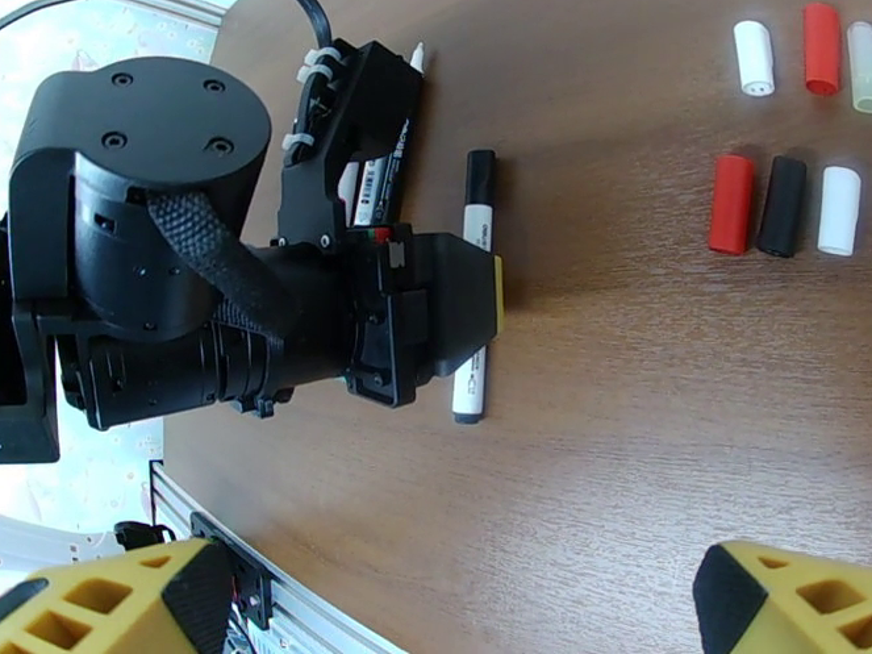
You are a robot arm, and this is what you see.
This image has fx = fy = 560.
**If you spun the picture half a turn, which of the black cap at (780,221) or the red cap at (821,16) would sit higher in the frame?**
the black cap

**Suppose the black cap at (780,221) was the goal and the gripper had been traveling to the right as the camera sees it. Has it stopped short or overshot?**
stopped short

